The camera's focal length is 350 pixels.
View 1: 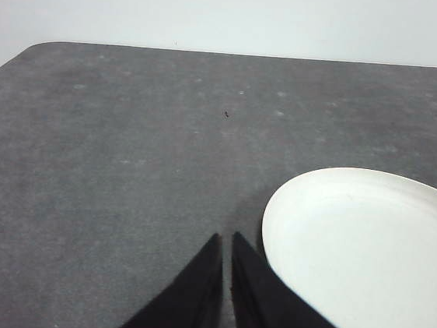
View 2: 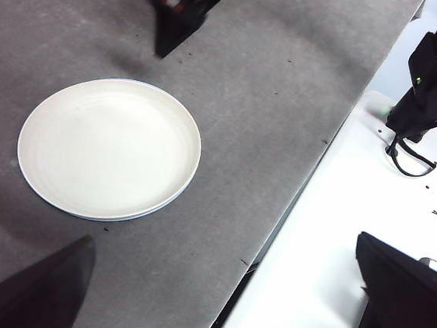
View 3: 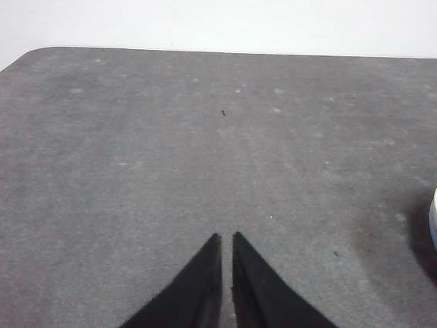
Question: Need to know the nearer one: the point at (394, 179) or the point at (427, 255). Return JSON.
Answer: {"answer": "point at (427, 255)"}

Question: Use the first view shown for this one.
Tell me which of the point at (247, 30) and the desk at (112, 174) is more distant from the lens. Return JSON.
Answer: {"answer": "point at (247, 30)"}

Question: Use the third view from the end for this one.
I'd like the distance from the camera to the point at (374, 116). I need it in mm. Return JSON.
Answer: {"answer_mm": 517}

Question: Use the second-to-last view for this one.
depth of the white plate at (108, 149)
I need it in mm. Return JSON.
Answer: {"answer_mm": 443}

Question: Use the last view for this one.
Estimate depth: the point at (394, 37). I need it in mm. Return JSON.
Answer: {"answer_mm": 725}

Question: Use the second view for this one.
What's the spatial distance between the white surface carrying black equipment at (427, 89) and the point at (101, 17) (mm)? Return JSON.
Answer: {"answer_mm": 485}

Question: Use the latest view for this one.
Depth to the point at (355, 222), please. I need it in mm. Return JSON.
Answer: {"answer_mm": 311}

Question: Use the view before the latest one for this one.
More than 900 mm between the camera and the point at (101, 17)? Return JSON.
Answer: {"answer": false}

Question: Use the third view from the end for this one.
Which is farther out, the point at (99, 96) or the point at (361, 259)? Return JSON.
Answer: {"answer": "point at (99, 96)"}

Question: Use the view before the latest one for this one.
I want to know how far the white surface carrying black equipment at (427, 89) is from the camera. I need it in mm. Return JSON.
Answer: {"answer_mm": 441}

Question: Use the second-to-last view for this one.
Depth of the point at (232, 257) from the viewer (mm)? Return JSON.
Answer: {"answer_mm": 405}

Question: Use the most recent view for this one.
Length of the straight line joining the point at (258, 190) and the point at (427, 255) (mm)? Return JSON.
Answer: {"answer_mm": 151}

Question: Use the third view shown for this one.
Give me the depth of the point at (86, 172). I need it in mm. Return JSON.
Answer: {"answer_mm": 356}

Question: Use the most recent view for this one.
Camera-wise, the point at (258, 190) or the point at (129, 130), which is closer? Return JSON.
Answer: {"answer": "point at (258, 190)"}

